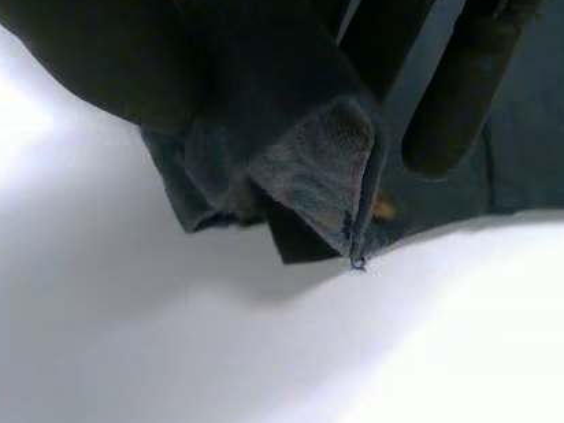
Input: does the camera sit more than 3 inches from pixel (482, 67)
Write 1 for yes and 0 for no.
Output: 1
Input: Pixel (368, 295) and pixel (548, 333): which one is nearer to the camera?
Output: pixel (368, 295)
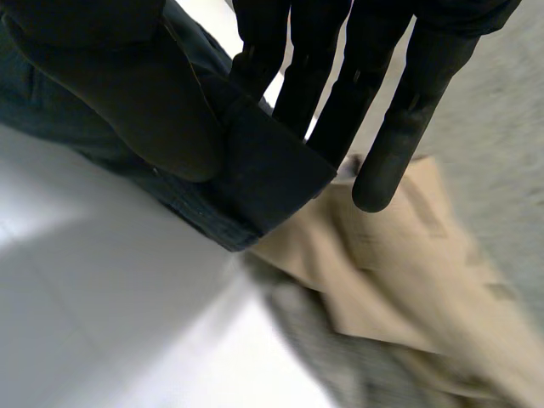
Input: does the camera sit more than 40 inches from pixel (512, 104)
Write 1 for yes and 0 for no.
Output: 0
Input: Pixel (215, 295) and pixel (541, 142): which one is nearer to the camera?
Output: pixel (215, 295)
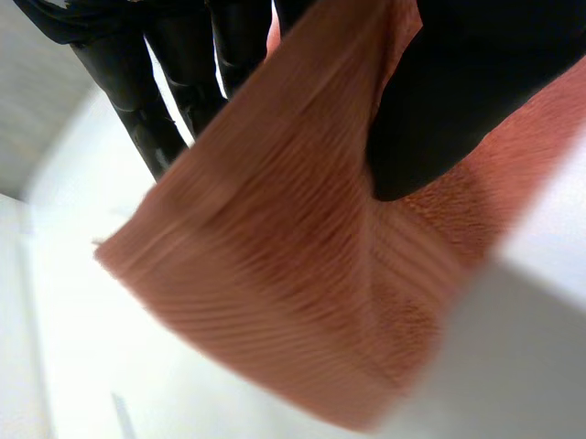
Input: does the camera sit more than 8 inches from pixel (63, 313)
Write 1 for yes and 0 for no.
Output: 1
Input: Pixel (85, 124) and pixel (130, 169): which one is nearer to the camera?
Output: pixel (130, 169)
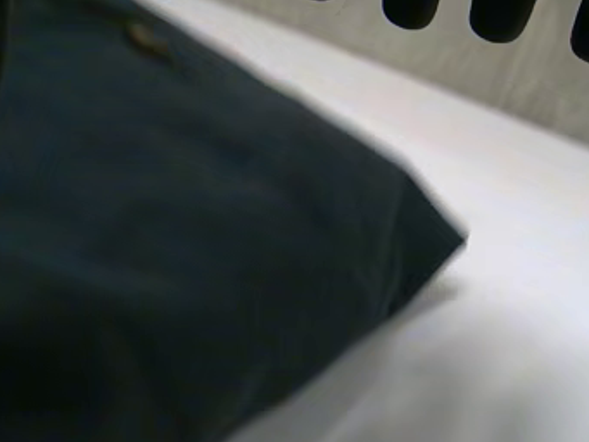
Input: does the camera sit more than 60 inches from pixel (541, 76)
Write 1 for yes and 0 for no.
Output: 0
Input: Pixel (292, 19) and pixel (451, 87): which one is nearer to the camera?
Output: pixel (451, 87)
